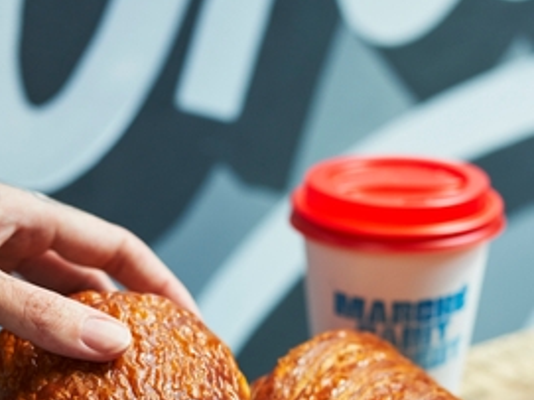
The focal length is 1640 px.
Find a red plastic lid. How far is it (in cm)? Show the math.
Position in the image: (397, 203)
Opposite edges: (292, 201), (503, 207)
Apparent size = sqrt((503 - 292)^2 + (207 - 201)^2) = 211 px
True size: about 9.3 cm
Distance = focal length * true size / apparent size = 1640 * 9.3 / 211 = 72.3 cm
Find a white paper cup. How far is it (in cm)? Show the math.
Position in the image: (399, 253)
Opposite edges: (343, 158), (460, 383)
Apparent size = sqrt((460 - 343)^2 + (383 - 158)^2) = 254 px
True size: about 11.1 cm
Distance = focal length * true size / apparent size = 1640 * 11.1 / 254 = 71.7 cm
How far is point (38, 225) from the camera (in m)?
0.634
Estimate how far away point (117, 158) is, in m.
0.864
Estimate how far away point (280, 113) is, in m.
0.918
